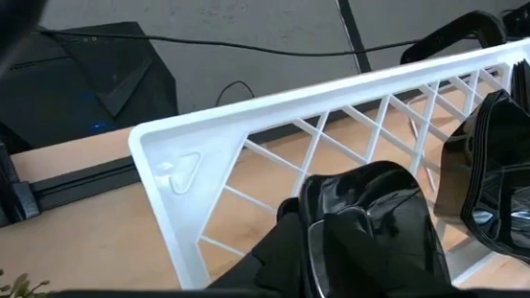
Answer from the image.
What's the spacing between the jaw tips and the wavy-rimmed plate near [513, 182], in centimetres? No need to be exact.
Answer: approximately 18cm
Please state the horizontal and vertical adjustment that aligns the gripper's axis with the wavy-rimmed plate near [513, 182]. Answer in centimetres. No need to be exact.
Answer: right 15cm and down 2cm
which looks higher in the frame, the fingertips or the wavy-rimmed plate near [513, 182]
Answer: the wavy-rimmed plate near [513, 182]
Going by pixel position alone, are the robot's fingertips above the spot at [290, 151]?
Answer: no
